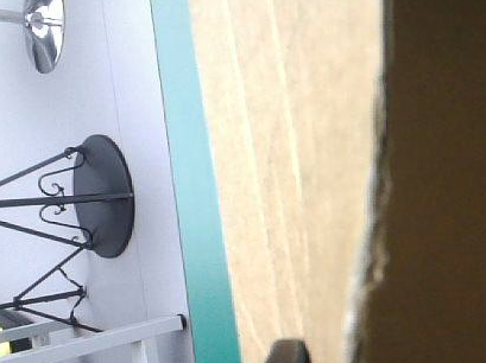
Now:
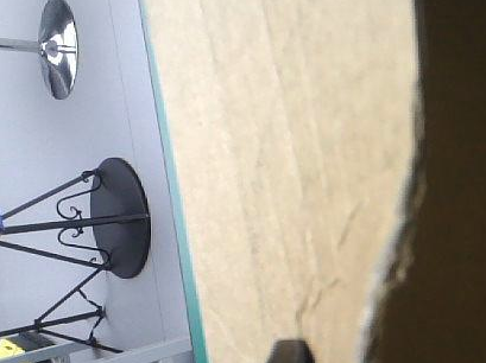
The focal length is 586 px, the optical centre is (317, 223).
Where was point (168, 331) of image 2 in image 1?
[150, 311]
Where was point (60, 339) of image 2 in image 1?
[39, 318]
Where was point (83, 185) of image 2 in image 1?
[66, 162]
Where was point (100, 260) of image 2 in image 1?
[82, 239]
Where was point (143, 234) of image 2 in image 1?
[126, 213]
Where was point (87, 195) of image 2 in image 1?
[70, 171]
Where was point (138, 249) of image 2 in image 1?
[121, 229]
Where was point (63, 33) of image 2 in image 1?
[49, 5]
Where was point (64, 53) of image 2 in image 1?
[50, 26]
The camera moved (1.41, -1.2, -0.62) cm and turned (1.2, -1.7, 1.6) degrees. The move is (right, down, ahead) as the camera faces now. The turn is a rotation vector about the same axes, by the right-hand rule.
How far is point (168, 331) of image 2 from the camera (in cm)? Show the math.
Match in image 1: (150, 311)
Lens distortion: small
Corrected for the turn = (150, 311) rotated by (-1.2, 1.7, -1.6) degrees = (171, 327)
Parallax in y = 327 - 331 = -4 px, too small to triangulate
Estimated depth ~ 184.3 cm
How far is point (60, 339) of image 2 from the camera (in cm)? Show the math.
Match in image 1: (39, 318)
Lens distortion: small
Corrected for the turn = (39, 318) rotated by (-1.2, 1.7, -1.6) degrees = (62, 337)
Parallax in x = 62 - 60 = 2 px, too small to triangulate
Estimated depth ~ 226.5 cm
